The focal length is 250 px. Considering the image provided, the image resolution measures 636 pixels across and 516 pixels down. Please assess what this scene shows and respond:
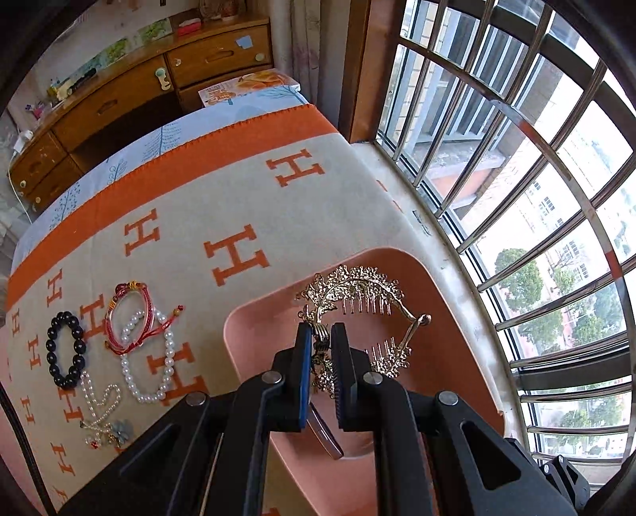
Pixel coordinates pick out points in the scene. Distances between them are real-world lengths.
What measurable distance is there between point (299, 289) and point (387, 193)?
0.457 ft

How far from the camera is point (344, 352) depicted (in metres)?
0.090

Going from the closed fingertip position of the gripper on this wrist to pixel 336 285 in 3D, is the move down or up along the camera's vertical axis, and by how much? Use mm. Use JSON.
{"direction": "up", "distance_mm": 26}

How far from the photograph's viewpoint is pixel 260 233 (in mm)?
203

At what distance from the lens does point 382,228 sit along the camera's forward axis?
0.208 meters

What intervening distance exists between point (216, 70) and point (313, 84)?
13.86 inches

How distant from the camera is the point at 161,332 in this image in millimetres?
168

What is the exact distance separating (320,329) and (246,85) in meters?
0.664

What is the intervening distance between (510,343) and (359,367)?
0.649m

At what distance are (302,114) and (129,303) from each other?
0.297m

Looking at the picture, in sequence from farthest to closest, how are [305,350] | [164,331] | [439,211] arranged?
[439,211]
[164,331]
[305,350]

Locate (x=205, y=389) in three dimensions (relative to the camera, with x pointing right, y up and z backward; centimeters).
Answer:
(-8.3, -9.0, -15.4)

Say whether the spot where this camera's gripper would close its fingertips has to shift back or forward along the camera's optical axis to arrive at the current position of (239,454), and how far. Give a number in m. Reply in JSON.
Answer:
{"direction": "back", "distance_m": 0.087}

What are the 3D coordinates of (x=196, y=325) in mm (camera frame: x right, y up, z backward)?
(-94, -44, -172)

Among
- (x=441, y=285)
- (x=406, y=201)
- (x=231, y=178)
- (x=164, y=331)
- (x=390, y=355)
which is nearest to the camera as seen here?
(x=390, y=355)

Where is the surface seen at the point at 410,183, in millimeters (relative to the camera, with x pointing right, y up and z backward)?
(284, 258, -667)

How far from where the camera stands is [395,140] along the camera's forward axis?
720 mm

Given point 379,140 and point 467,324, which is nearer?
point 467,324

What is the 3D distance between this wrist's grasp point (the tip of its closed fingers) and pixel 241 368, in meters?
0.052

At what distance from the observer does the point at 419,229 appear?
62.8 cm

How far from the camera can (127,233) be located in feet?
0.665

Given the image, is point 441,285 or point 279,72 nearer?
point 441,285

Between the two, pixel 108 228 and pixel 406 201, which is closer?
pixel 108 228

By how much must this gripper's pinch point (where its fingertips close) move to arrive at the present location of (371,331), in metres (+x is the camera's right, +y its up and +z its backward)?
(0.040, -0.010, -0.040)

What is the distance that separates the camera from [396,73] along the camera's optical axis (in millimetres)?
500

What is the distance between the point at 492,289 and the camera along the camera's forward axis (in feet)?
1.715

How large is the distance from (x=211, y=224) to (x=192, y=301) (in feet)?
0.238
